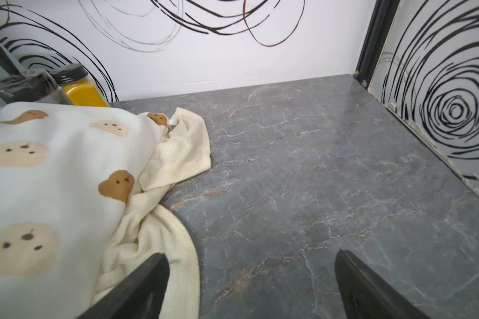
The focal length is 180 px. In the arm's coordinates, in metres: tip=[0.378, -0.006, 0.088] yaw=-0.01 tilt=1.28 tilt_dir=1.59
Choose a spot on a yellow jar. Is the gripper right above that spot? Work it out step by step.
Yellow jar: at (72, 76)
Going straight down, the gripper lands at: (261, 298)
Gap right in the picture ≈ -0.284 m
Gap up in the picture ≈ 0.249 m
Picture right, in the arm's axes = (cos(yaw), sin(yaw)) = (cos(-0.01), sin(-0.01)) = (1.000, -0.010)
Picture up, in the arm's axes = (-sin(yaw), cos(yaw)) = (0.010, 1.000)
Move = gap right * picture right + gap up * picture up = -0.284 * (1.000, -0.010) + 0.249 * (0.010, 1.000) = (-0.282, 0.252) m
Target = tip + move = (0.378, -0.006) + (-0.282, 0.252) = (0.096, 0.246) m
Length of the move = sqrt((-0.282)^2 + 0.252^2) = 0.378 m
Lined up (within 0.02 m)? 0.378 >= 0.02, so no
